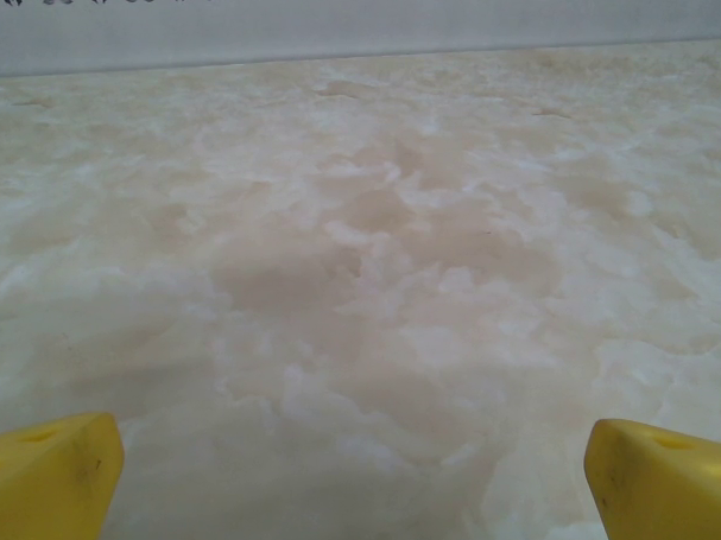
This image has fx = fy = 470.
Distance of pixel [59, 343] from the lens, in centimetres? 18.6 cm
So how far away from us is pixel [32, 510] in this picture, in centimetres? 6.9 cm
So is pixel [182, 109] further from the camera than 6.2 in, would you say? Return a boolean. True
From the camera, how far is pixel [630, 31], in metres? 0.483 m
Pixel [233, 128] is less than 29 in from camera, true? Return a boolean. True
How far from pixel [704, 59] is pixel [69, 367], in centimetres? 55.2 cm
